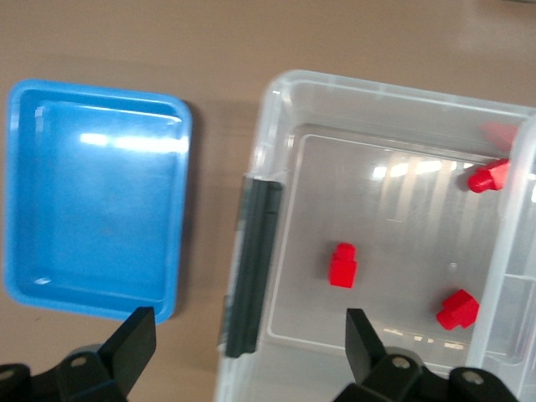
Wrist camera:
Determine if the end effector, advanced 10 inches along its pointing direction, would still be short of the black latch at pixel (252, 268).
No.

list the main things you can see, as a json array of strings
["blue tray", "clear plastic bin", "dark bin latch", "red pieces", "black gripper fingers", "tan tabletop"]

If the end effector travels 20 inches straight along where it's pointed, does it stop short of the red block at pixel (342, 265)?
No.

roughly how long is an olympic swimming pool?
50 metres

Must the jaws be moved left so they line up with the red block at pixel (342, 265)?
No.

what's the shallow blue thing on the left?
a plastic tray

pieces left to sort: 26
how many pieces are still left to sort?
there are 26 pieces left to sort.

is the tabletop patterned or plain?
the tabletop is a plain tan colour with no obvious pattern.

